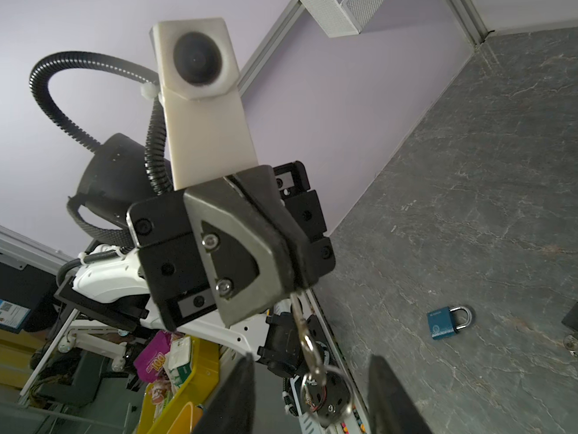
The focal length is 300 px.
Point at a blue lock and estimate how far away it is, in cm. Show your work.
Pixel: (442, 326)
Opposite edges: (429, 326), (472, 315)
Span in pixels = sqrt((472 - 429)^2 + (326 - 315)^2) = 44 px
True span: about 6.1 cm
Distance from the camera = focal length * true span / span in pixels = 300 * 6.1 / 44 = 41.6 cm
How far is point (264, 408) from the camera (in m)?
0.632
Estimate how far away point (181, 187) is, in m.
0.148
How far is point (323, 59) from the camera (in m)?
0.678
